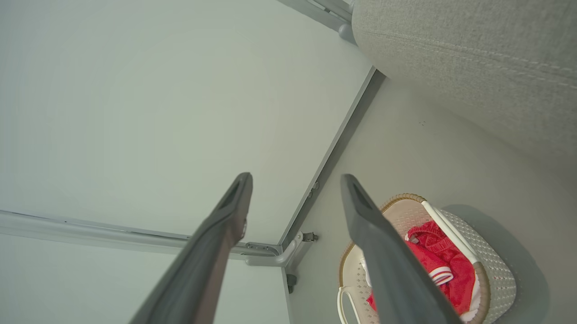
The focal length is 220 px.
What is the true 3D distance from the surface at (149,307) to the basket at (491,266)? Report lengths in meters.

0.399 m

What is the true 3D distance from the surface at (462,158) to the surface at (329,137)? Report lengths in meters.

0.442 m

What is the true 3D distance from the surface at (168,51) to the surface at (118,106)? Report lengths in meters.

0.237 m

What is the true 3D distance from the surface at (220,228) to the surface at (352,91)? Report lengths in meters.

0.777 m

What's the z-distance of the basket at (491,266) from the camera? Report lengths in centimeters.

28.4 cm

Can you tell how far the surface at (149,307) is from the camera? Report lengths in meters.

0.052 m

